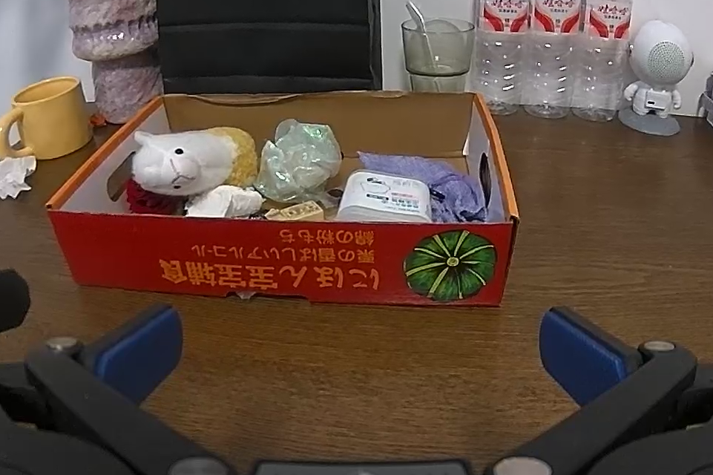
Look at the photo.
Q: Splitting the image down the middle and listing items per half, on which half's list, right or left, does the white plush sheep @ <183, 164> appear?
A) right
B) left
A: B
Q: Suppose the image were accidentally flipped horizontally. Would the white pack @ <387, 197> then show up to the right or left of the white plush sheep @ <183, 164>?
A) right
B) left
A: B
